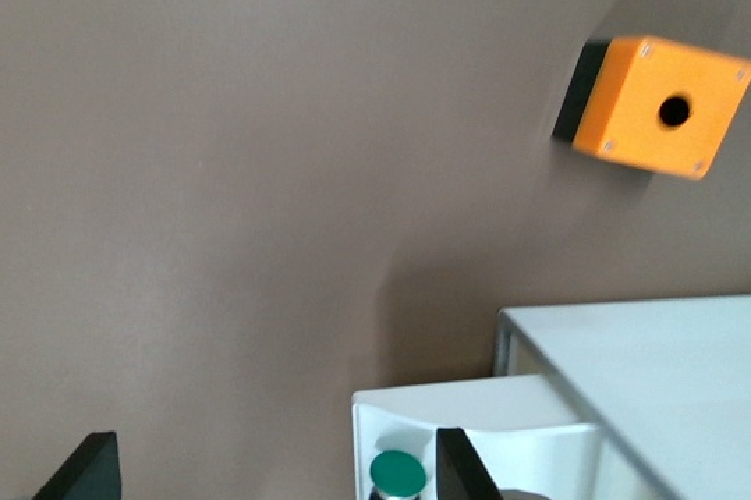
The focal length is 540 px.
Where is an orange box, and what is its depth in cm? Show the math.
Position in the image: (651, 102)
Edge pixels: (638, 166), (669, 41)
Size in pixels = √((669 - 638)² + (166 - 41)²) = 129 px
Physical size ≈ 7.5 cm
Depth = focal length · physical size / size in pixels = 540 · 7.5 / 129 = 31.4 cm
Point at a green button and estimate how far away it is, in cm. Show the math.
Position in the image: (397, 474)
Edge pixels: (371, 474), (424, 474)
Size in pixels = 424 - 371 = 53 px
Physical size ≈ 3.5 cm
Depth = focal length · physical size / size in pixels = 540 · 3.5 / 53 = 35.7 cm
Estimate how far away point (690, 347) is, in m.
0.362
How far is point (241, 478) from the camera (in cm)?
48.5
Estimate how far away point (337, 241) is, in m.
0.412
